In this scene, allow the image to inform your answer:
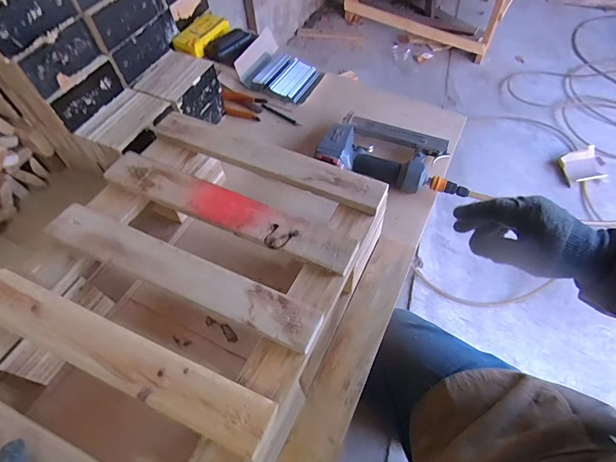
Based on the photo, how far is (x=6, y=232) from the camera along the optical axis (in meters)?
0.649

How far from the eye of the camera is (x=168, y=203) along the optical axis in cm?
50.3

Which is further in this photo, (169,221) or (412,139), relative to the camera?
(412,139)

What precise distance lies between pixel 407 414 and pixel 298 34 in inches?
68.06

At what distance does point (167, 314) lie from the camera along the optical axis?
1.837ft

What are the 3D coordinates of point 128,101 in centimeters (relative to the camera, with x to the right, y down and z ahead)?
(-28.3, -20.6, 63.3)

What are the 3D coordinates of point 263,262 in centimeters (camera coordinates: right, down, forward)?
(-7.0, 5.1, 62.7)

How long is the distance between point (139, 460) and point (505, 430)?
441 mm

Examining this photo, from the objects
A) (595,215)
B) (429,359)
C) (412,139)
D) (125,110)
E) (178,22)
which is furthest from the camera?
(595,215)

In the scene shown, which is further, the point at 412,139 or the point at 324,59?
the point at 324,59

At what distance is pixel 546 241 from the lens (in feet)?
1.224

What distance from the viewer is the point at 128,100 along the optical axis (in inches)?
25.00

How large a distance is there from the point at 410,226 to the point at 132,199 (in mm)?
417

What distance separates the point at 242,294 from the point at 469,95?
5.285 feet

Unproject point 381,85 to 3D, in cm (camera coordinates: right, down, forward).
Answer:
(35.6, -70.0, 177.7)

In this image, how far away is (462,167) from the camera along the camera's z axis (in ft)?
4.550

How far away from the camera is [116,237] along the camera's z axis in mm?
470

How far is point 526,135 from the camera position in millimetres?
1536

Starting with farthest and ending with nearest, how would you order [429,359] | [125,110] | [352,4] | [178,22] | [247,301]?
[352,4], [178,22], [125,110], [429,359], [247,301]

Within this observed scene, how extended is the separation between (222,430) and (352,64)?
1738mm

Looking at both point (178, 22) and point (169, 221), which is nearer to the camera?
point (169, 221)

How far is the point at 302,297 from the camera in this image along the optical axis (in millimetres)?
437

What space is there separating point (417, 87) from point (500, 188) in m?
0.638
